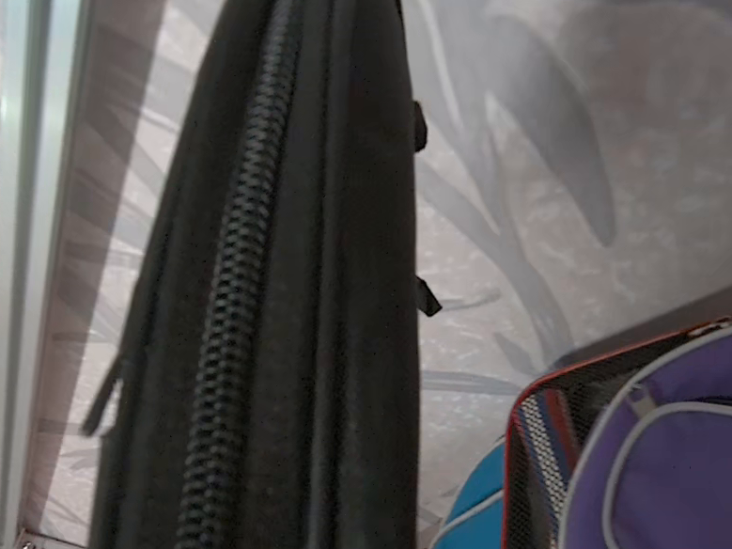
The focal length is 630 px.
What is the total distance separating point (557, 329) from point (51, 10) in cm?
31.9

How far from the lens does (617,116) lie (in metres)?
0.31

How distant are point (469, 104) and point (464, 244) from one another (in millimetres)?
84

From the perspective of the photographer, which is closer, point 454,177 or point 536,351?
point 454,177

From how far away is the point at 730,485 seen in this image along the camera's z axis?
26.8cm

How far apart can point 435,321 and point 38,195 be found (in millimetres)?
246

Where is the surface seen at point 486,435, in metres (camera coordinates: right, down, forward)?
(0.095, 0.123, 0.504)

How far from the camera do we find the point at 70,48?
27.5 cm

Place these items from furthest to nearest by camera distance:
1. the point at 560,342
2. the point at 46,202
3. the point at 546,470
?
1. the point at 560,342
2. the point at 546,470
3. the point at 46,202

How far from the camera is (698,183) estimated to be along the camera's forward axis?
0.33 meters

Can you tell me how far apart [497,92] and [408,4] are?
5.7 centimetres

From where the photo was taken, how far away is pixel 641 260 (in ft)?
1.20

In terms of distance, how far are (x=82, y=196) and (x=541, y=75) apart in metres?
0.26

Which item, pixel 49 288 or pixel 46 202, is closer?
pixel 46 202

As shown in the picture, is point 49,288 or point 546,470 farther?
point 49,288

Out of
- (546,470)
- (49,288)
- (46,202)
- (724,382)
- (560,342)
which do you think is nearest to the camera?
(724,382)

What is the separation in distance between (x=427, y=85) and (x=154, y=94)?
137 millimetres

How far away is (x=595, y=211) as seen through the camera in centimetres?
34.9

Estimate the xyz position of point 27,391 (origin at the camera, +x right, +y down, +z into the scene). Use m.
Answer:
(-0.260, 0.085, 0.464)

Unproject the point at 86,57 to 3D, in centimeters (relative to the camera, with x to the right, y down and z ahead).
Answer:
(-12.4, -8.7, 28.6)

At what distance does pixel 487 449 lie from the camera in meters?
0.51

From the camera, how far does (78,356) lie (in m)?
0.49

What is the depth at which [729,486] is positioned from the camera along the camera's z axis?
268 millimetres
